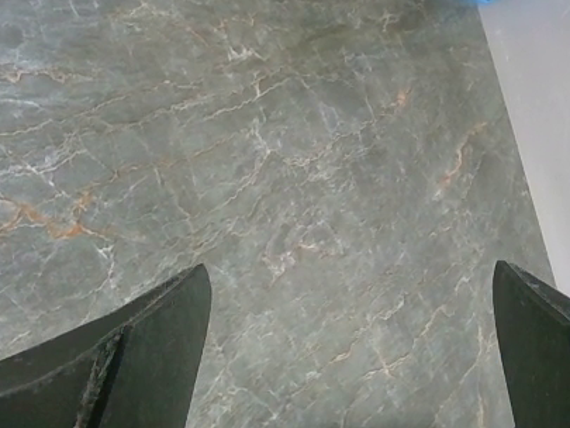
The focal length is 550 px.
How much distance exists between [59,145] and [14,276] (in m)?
0.072

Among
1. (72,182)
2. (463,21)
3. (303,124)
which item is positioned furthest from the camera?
(463,21)

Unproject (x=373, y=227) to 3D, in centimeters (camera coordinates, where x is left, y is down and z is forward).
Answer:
(-7.7, 1.2, 47.3)

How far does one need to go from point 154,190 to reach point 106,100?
5.7 centimetres

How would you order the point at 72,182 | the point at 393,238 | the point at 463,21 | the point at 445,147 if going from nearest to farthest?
the point at 72,182
the point at 393,238
the point at 445,147
the point at 463,21

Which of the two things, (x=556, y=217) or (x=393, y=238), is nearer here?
(x=393, y=238)

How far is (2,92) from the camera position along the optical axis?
11.49 inches

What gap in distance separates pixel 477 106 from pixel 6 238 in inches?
22.23

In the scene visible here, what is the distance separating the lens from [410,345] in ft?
1.550

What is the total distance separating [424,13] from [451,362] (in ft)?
1.285

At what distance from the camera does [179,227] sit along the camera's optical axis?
34.3 centimetres

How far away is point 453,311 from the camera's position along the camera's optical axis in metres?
0.531

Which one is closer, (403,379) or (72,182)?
(72,182)

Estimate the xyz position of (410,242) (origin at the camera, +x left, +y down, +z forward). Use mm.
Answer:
(-117, 27, 506)

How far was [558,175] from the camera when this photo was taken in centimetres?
72.3

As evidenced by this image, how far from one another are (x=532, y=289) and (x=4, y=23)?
0.961 feet

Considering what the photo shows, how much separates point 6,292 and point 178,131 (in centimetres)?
13.7

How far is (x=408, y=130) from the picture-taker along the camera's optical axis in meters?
0.546

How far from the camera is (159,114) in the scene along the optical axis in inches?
13.83

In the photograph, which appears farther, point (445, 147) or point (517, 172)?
point (517, 172)

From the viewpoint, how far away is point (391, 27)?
1.859ft

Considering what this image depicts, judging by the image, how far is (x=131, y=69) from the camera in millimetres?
344

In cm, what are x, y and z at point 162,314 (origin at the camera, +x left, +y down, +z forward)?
(2.5, 2.1, 11.8)
